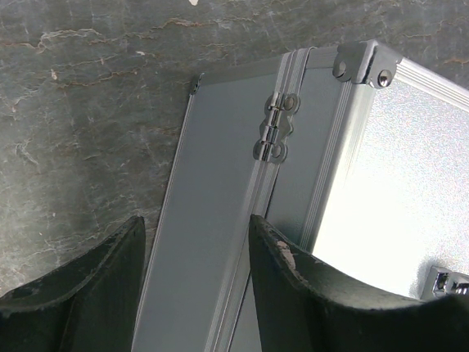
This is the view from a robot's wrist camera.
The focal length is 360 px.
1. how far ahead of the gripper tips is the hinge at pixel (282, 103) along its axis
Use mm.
42 millimeters
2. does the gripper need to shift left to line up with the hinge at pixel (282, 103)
No
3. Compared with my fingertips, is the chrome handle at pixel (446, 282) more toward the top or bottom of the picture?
Bottom
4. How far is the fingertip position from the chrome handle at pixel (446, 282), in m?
0.113 meters
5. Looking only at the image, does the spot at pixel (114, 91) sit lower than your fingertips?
No
